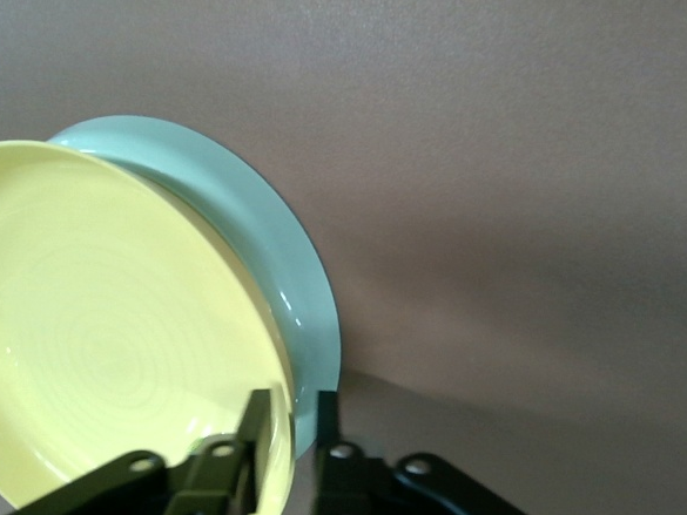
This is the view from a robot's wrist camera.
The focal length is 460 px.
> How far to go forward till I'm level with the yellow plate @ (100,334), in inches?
Roughly 1.3 inches ahead of the tips.
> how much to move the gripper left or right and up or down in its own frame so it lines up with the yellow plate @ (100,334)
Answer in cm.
Move 8.5 centimeters to the left and 2.2 centimeters up.
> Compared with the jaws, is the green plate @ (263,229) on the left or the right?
Going by the photo, left.
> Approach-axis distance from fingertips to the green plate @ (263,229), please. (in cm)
The green plate @ (263,229): 1.8 centimeters.
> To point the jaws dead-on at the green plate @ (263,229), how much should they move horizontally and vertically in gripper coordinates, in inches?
In the tool frame, pointing the fingers straight at the green plate @ (263,229) calls for a shift of 0.5 inches to the left and 2.7 inches up.
